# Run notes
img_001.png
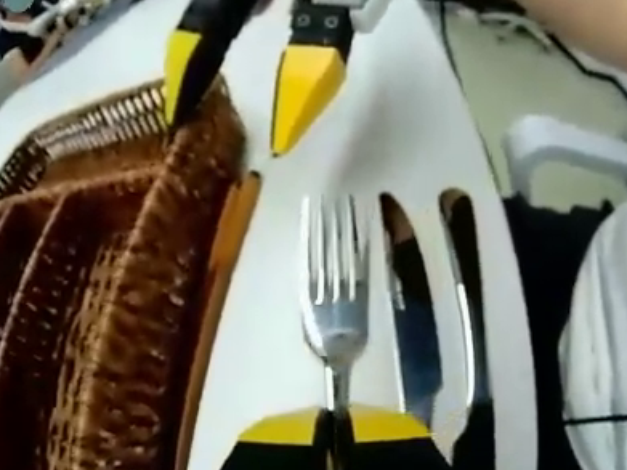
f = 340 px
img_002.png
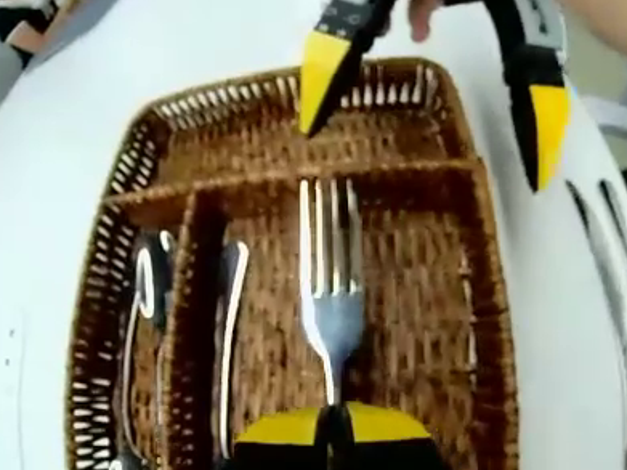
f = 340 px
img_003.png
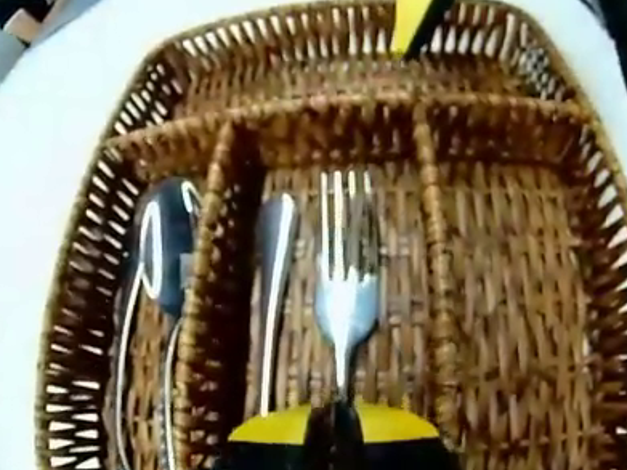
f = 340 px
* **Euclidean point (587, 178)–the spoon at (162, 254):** 19.5 cm
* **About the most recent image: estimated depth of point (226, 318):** 12.6 cm
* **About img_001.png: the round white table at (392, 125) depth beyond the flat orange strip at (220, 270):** 4.8 cm
